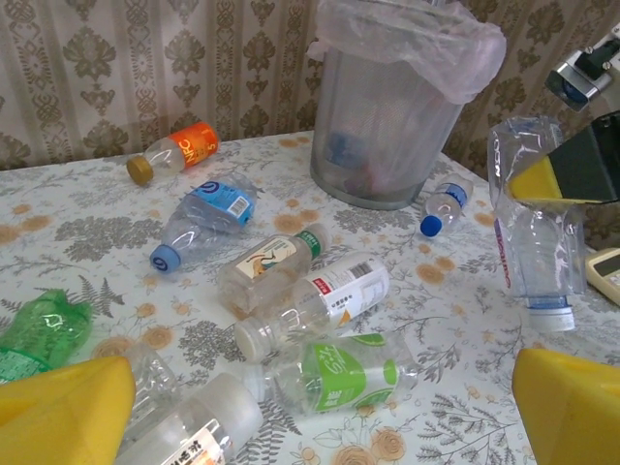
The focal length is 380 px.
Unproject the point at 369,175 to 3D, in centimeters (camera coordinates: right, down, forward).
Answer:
(9.0, -9.2, 60.5)

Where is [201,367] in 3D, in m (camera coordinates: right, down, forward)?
(-0.112, 0.134, 0.374)

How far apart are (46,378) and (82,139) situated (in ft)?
2.105

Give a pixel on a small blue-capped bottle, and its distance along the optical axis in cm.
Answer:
[444,205], 60.3 cm

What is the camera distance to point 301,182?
0.671m

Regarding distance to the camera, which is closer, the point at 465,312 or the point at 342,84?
the point at 465,312

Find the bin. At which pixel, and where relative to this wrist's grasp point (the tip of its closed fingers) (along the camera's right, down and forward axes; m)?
(387, 126), offset (0.105, -0.188, 0.448)

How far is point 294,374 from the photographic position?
33.0cm

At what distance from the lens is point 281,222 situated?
1.884 feet

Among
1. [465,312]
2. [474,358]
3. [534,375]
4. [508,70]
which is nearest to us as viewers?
[534,375]

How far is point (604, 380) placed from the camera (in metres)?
0.073

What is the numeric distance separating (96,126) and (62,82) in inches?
3.08

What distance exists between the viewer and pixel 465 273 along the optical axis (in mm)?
557

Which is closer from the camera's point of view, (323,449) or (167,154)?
(323,449)

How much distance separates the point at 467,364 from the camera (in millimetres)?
431

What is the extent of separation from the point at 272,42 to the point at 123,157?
342 millimetres

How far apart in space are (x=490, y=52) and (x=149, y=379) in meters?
0.533

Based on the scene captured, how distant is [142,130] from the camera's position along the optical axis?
655mm

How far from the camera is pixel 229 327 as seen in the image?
16.37 inches
